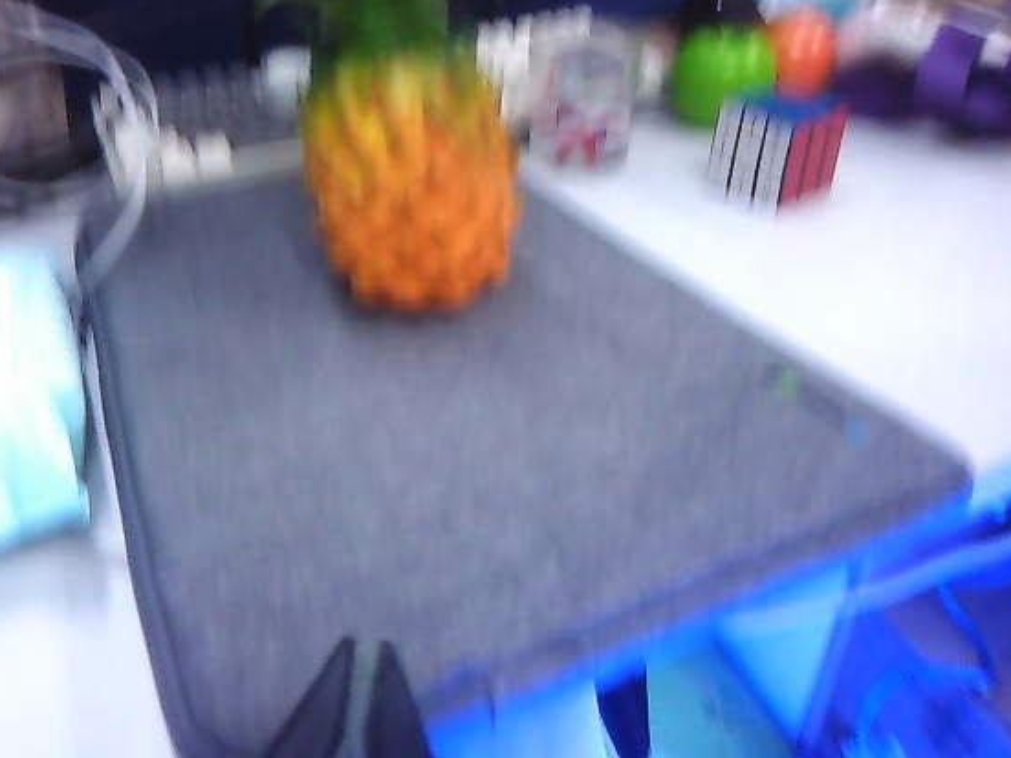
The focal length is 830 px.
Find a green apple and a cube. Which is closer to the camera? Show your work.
Green apple: pixel (726, 61), depth: about 63.2 cm
Cube: pixel (779, 143), depth: about 51.8 cm
Comparison: 51.8 < 63.2
Answer: cube
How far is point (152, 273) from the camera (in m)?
0.442
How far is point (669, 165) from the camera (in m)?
0.611
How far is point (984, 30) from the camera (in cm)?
59.8
